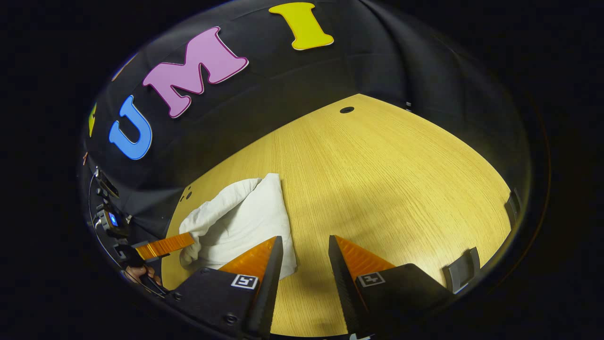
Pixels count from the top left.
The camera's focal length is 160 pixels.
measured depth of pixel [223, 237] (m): 0.27
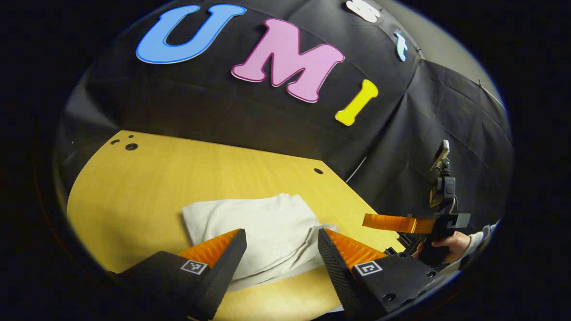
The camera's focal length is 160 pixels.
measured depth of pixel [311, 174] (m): 0.72
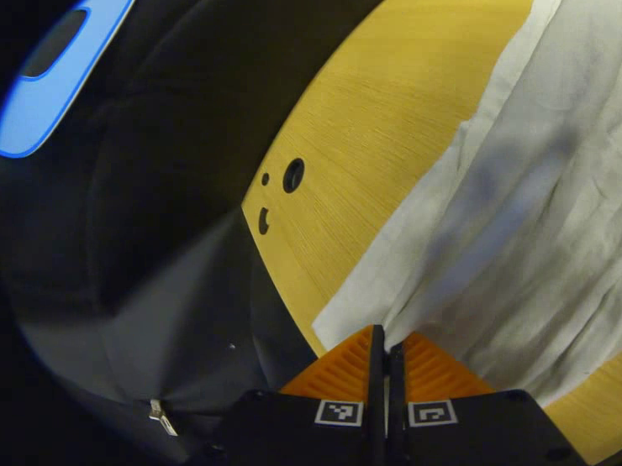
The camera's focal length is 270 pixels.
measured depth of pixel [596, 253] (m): 0.09
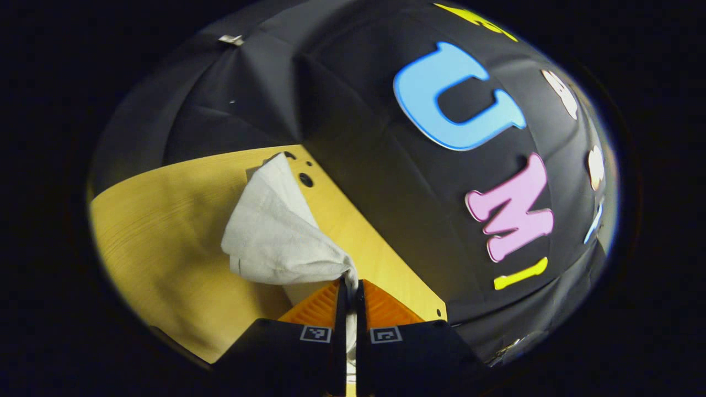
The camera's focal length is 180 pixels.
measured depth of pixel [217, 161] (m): 0.27
